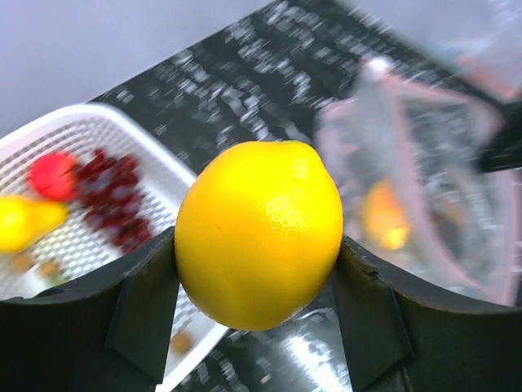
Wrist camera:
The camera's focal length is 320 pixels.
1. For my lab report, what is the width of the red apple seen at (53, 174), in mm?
My estimate is 59 mm.
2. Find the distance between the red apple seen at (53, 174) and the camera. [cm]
The depth is 41.0 cm.
